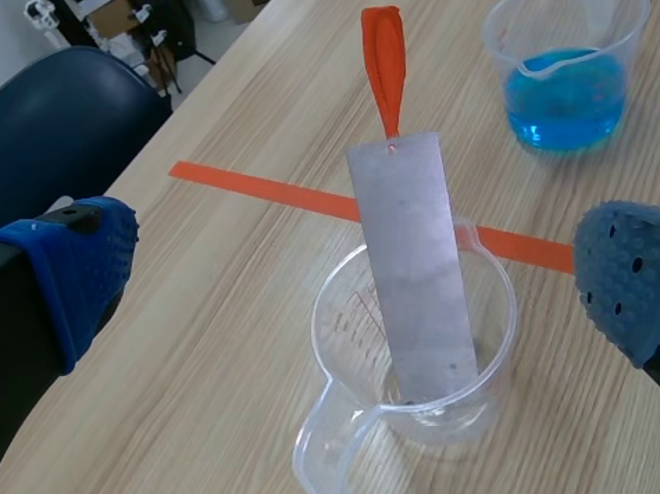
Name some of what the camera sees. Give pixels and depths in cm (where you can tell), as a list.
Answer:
- beaker (342, 360)
- strip (413, 262): 27.5 cm

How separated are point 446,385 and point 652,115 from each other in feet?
0.791

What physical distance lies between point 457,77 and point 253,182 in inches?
7.76

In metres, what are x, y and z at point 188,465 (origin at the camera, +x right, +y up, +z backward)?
(-0.087, -0.134, -0.333)

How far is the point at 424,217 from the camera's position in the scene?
0.869ft

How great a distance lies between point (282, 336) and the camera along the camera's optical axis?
0.367 m

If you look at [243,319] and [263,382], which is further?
[243,319]

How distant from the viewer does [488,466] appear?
0.281 meters

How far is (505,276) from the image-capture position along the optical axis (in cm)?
24.1

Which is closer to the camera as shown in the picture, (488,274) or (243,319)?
(488,274)

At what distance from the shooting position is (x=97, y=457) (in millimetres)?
356

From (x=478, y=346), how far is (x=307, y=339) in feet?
0.356

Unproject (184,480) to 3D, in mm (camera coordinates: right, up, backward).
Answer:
(-88, -141, -328)

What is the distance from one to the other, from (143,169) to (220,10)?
2051 mm

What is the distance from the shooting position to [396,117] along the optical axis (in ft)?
0.817

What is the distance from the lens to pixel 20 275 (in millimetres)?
83

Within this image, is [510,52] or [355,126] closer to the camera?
[510,52]

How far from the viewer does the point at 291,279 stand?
0.394 meters
